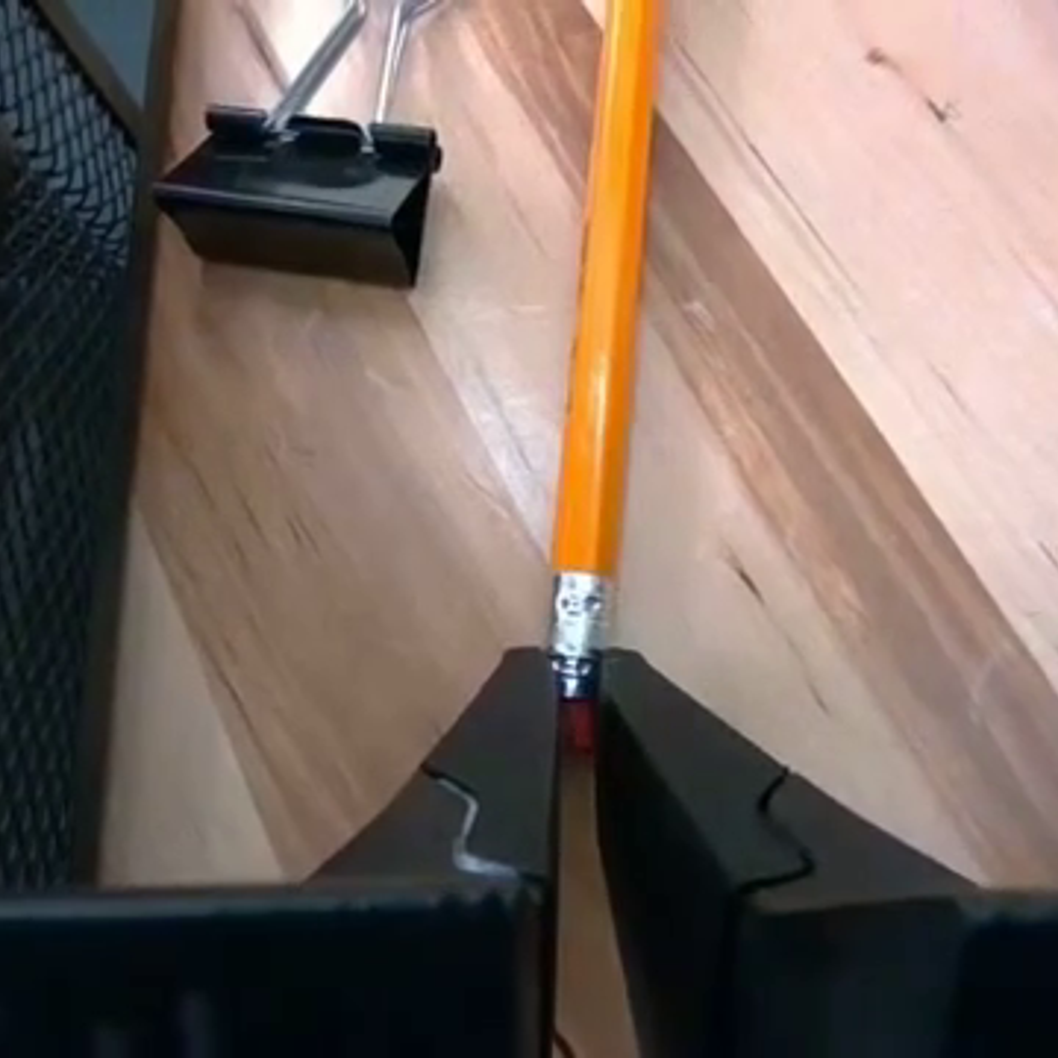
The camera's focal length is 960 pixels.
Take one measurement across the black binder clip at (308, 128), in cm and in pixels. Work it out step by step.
Physical span ≈ 3.1 cm
Endpoints: (205, 113), (438, 147)
Apparent span = √((438 - 205)² + (147 - 113)²) = 235 px
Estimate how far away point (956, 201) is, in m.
0.117
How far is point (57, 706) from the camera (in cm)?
10.6
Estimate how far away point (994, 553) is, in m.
0.106
